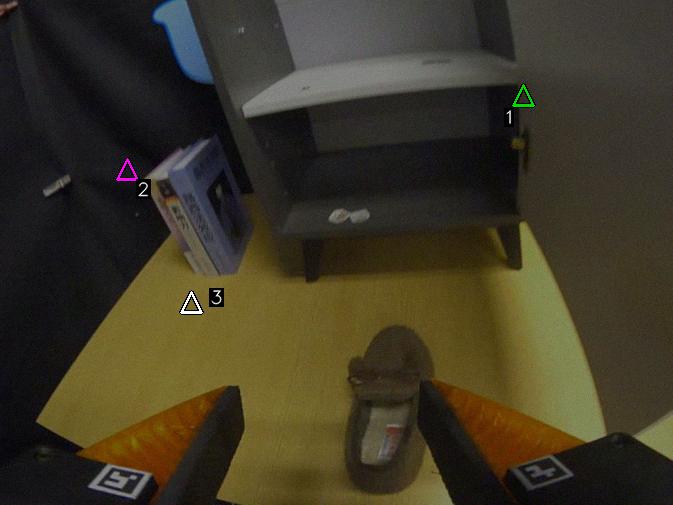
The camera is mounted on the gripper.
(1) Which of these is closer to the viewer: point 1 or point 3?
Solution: point 1
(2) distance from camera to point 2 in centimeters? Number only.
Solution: 90.0
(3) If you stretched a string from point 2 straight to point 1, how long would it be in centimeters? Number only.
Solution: 97.6
